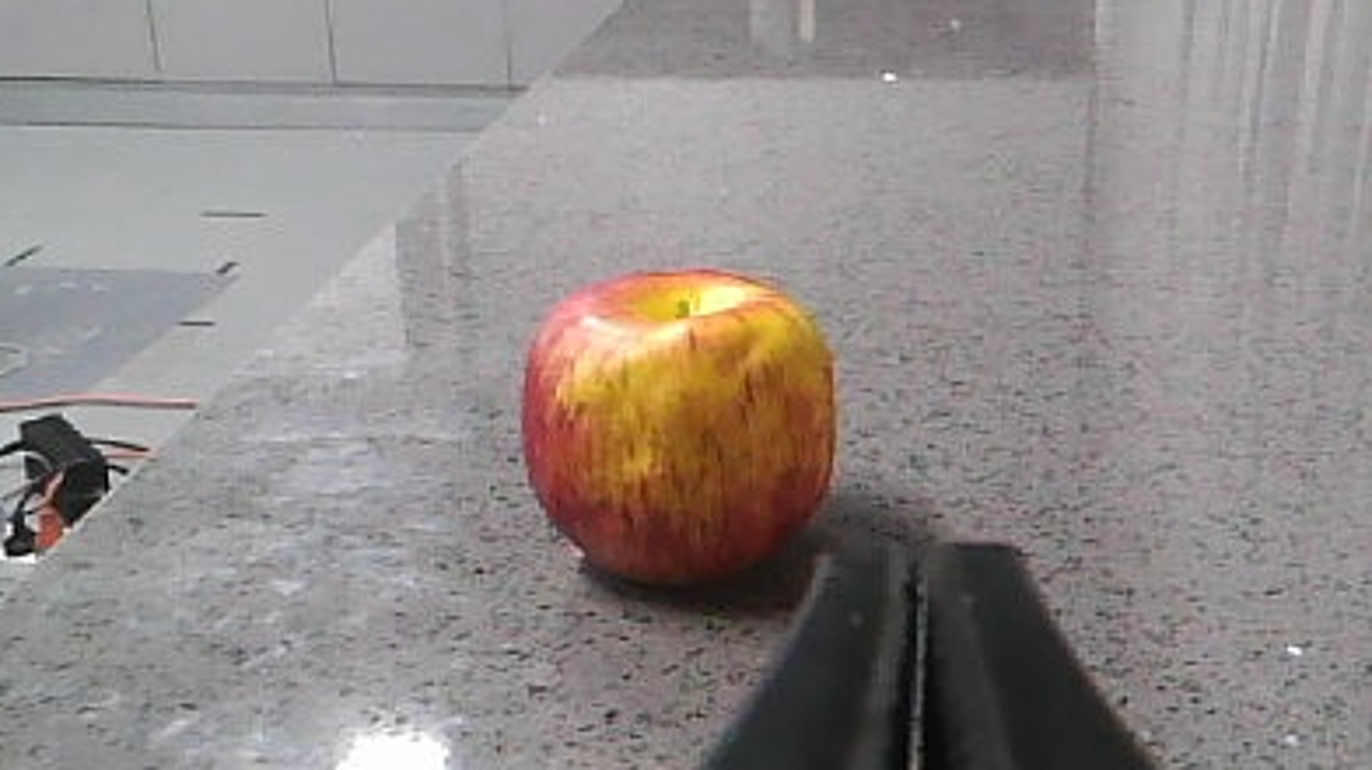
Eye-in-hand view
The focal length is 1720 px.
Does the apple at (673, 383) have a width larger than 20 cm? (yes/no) no
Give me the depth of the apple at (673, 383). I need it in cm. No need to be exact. 38 cm
